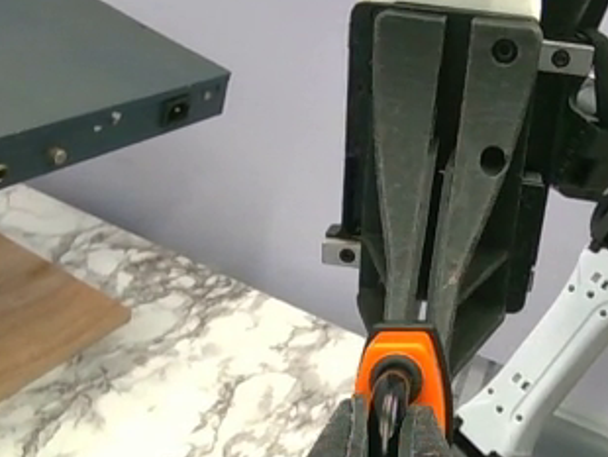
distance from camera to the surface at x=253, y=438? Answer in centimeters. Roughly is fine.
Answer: 78 cm
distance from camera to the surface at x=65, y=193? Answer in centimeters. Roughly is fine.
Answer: 110 cm
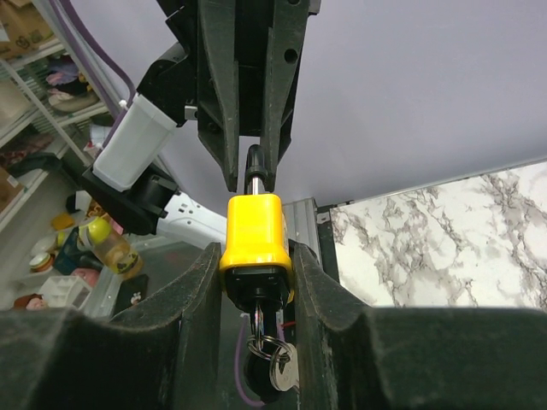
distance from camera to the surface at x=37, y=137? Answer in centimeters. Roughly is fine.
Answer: 238 cm
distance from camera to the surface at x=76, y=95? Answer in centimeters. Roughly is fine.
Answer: 204 cm
